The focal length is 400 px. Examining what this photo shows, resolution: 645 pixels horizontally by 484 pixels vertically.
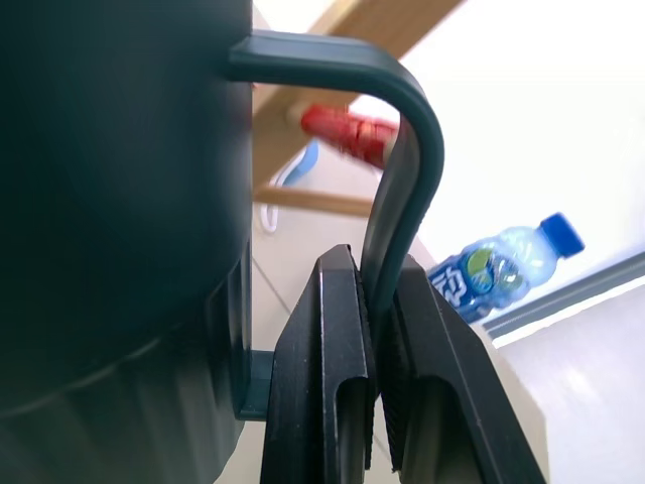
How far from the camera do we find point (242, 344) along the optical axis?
9.0 centimetres

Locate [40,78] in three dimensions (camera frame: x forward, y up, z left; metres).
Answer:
(0.045, 0.019, 0.032)

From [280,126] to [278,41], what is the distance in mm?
85

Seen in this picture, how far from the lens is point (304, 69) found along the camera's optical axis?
52 millimetres

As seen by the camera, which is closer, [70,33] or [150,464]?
[70,33]

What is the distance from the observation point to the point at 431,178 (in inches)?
2.17

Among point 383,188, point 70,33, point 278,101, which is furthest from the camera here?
point 278,101

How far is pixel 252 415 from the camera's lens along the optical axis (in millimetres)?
96

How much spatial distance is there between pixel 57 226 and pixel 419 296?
2.17 inches

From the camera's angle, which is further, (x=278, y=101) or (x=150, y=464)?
(x=278, y=101)

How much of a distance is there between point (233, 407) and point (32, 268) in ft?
0.179

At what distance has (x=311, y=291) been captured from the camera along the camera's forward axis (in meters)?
0.073

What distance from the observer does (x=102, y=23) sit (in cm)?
4.7

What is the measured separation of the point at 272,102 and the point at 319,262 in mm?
75

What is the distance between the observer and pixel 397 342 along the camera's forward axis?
0.063 metres

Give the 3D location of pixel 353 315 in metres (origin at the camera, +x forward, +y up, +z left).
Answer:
(0.066, -0.012, -0.006)

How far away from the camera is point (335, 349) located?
0.061m

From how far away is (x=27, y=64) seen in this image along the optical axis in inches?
1.76

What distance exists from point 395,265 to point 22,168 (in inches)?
2.08

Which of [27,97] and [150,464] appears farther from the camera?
[150,464]

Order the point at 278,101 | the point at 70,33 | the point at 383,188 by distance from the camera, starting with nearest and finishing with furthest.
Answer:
1. the point at 70,33
2. the point at 383,188
3. the point at 278,101

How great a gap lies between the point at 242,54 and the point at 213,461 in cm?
8.7

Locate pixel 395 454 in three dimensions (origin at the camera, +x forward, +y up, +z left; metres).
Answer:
(0.069, -0.037, -0.014)
